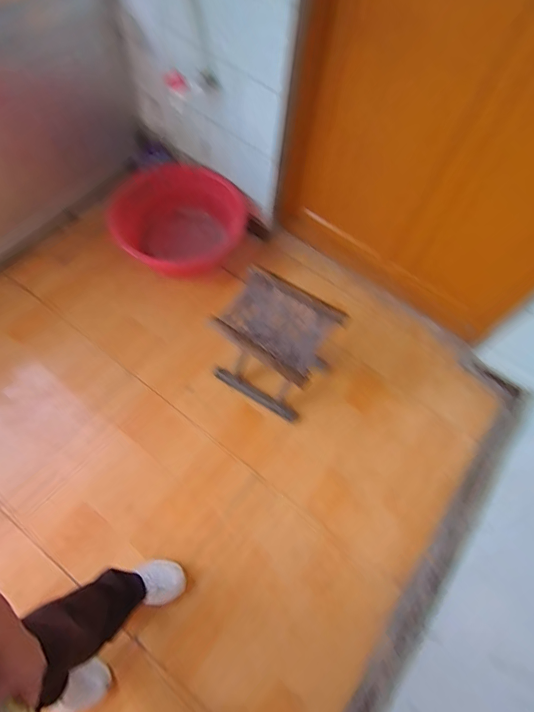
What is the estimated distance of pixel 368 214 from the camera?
52.01 inches

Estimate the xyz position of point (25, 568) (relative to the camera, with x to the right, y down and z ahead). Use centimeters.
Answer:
(-60.1, 52.9, 101.2)

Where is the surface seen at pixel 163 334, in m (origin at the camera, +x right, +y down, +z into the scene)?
(-0.348, -0.074, 1.373)

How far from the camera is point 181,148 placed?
1509 millimetres

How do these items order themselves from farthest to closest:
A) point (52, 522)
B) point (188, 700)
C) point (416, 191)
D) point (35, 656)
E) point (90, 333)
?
point (90, 333) > point (416, 191) > point (52, 522) > point (188, 700) > point (35, 656)

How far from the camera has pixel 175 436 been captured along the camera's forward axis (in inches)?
47.87

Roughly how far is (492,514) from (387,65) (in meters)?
1.15

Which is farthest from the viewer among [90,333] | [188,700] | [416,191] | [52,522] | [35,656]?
[90,333]

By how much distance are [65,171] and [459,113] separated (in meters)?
1.23

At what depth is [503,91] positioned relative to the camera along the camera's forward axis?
0.91 meters

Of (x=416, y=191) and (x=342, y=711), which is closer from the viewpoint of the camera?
(x=342, y=711)

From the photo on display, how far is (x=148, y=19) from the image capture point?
1173 mm

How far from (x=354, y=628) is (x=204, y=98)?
150.0 centimetres

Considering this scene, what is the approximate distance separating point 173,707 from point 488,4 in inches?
65.36

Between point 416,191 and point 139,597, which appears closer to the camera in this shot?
point 139,597

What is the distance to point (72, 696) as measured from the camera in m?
0.90

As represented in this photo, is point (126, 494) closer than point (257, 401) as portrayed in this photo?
Yes

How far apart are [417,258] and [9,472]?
4.537ft

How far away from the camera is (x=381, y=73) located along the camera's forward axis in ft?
3.29

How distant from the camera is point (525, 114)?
3.011 feet

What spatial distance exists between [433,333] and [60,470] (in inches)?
48.82

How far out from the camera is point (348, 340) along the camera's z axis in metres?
1.39

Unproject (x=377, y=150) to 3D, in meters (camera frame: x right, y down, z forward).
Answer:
(0.318, -0.590, 1.169)
